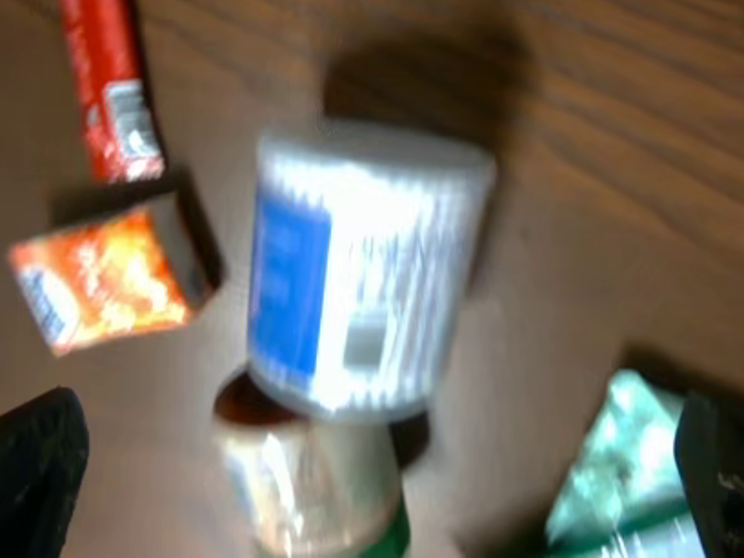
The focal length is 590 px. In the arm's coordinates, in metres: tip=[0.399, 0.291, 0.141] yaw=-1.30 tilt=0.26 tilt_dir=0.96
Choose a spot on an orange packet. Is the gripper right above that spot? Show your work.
Orange packet: at (110, 275)
Where the gripper would land: (421, 279)
Gap right in the picture ≈ -0.131 m
Gap up in the picture ≈ -0.019 m
Picture right, in the arm's axes = (cos(yaw), sin(yaw)) = (cos(-1.30), sin(-1.30)) = (0.267, -0.964)
Picture up, in the arm's axes = (-sin(yaw), cos(yaw)) = (0.964, 0.267)
Move = gap right × picture right + gap up × picture up = -0.131 × (0.267, -0.964) + (-0.019) × (0.964, 0.267) = (-0.053, 0.121) m
New position = tip + move = (0.399, 0.291) + (-0.053, 0.121) = (0.346, 0.412) m
Distance to move = √((-0.053)² + 0.121²) = 0.132 m
Lined up (within 0.02 m)? 0.132 ≥ 0.02, so no
